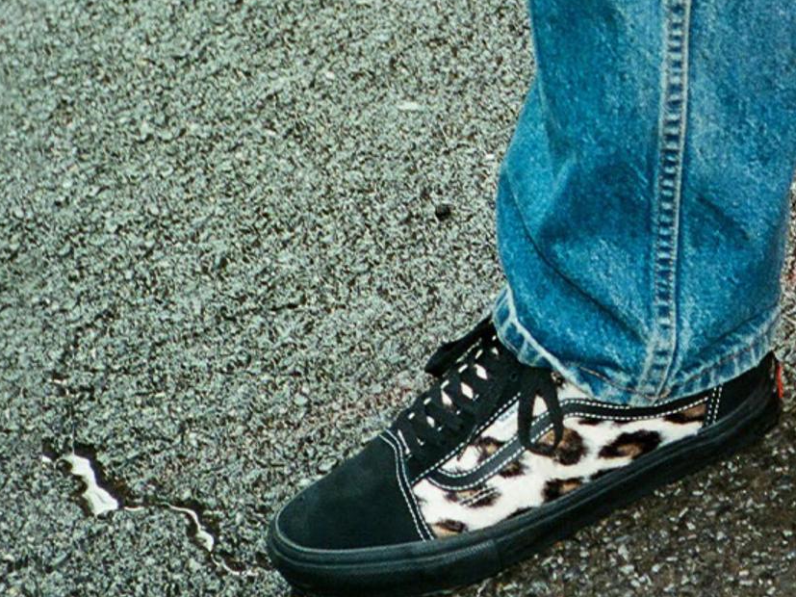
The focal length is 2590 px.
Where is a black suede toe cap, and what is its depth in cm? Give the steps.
Position in the image: (353, 506)
Opposite edges: (279, 533), (402, 487)
Size in pixels = √((402 − 279)² + (533 − 487)²) = 131 px
Actual size ≈ 7.0 cm
Distance from the camera = focal length × actual size / size in pixels = 2590 × 7.0 / 131 = 138.4 cm
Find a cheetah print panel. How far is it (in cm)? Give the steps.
Position in the image: (541, 463)
Opposite edges: (418, 506), (713, 402)
Size in pixels = √((713 − 418)² + (506 − 402)²) = 313 px
Actual size ≈ 16.6 cm
Distance from the camera = focal length × actual size / size in pixels = 2590 × 16.6 / 313 = 137.4 cm
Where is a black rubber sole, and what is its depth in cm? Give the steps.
Position in the image: (516, 531)
Opposite edges: (303, 590), (775, 425)
Size in pixels = √((775 − 303)² + (590 − 425)²) = 500 px
Actual size ≈ 26.4 cm
Distance from the camera = focal length × actual size / size in pixels = 2590 × 26.4 / 500 = 136.8 cm
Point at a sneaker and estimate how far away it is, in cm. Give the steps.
Position in the image: (498, 475)
Opposite edges: (267, 549), (780, 378)
Size in pixels = √((780 − 267)² + (549 − 378)²) = 541 px
Actual size ≈ 28.7 cm
Distance from the camera = focal length × actual size / size in pixels = 2590 × 28.7 / 541 = 137.4 cm
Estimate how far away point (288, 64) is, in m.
1.728
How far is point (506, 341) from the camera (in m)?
1.363
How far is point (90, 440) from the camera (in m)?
1.469
